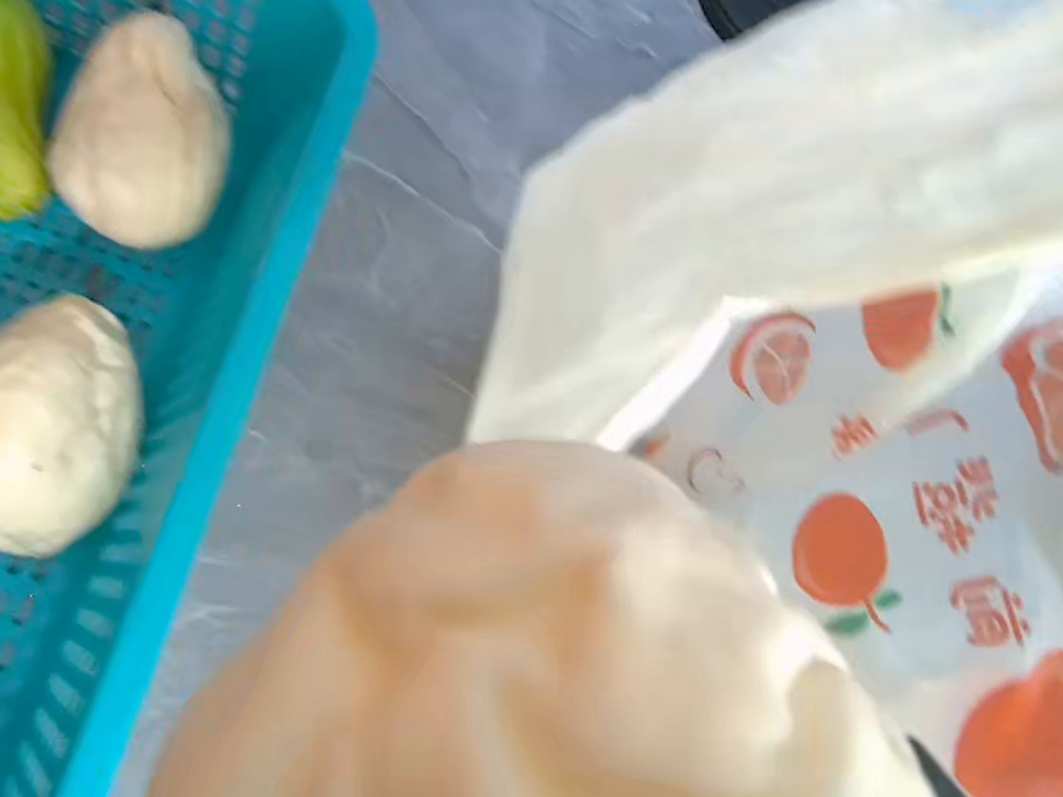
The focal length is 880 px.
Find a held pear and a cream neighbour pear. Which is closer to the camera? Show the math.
Held pear: pixel (530, 675), depth ≈ 6.9 cm
Cream neighbour pear: pixel (142, 133), depth ≈ 33.9 cm
Comparison: 6.9 < 33.9
Closer to the camera: held pear
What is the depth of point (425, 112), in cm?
46.6
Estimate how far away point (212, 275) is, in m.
0.391
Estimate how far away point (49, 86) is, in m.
0.386
